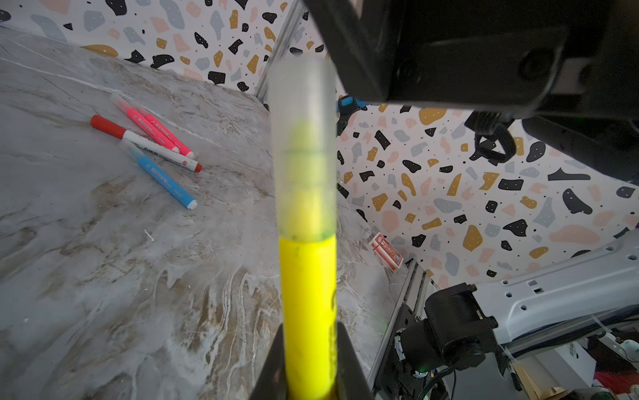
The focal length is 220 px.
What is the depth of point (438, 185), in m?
0.600
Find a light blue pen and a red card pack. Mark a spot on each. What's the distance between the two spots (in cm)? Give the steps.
Light blue pen: at (165, 181), depth ≈ 31.5 cm
Red card pack: at (385, 251), depth ≈ 55.0 cm
Difference in the image plane ≈ 40.4 cm
Depth difference = 55.0 − 31.5 = 23.5 cm
Distance = √(difference in the image plane² + depth difference²) = √(40.4² + 23.5²) = 46.7 cm
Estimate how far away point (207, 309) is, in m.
0.253
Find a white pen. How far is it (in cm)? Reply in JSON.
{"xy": [155, 147], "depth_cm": 34.1}
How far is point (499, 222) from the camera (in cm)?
54.9
